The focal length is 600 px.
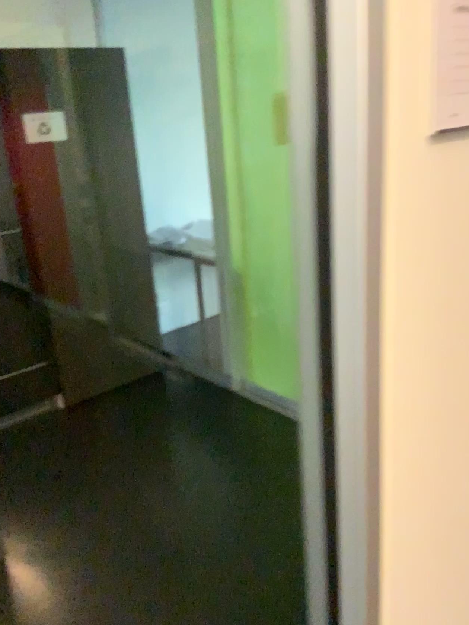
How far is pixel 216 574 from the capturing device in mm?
2110

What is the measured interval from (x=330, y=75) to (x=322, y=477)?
43 cm

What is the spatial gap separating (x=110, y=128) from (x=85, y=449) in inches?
66.8

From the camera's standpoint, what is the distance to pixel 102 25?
12.4 ft

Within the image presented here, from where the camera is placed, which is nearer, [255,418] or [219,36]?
[219,36]

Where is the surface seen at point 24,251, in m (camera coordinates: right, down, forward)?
(-1.08, -0.31, 3.06)

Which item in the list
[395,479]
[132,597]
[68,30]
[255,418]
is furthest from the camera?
[68,30]

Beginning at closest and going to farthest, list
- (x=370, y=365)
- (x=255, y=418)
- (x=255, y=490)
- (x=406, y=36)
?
1. (x=406, y=36)
2. (x=370, y=365)
3. (x=255, y=490)
4. (x=255, y=418)

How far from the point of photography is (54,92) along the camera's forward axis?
3003 millimetres

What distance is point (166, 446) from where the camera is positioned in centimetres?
296

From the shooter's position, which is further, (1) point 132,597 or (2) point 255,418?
(2) point 255,418

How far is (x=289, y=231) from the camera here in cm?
275

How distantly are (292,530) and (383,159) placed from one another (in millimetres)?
2013

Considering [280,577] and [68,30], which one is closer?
[280,577]

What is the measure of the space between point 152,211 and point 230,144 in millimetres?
1365

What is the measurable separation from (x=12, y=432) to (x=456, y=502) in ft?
9.11

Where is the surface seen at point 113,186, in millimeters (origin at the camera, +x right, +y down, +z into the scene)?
(-673, -697, 3317)

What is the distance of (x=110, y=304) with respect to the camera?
3.47 metres

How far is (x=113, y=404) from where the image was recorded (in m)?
3.41

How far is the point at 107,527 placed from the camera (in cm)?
239

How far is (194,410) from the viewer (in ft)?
10.8

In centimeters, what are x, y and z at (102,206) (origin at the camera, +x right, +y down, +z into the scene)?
(-73, -59, 331)

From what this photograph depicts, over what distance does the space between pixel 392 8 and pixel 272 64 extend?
7.43 ft
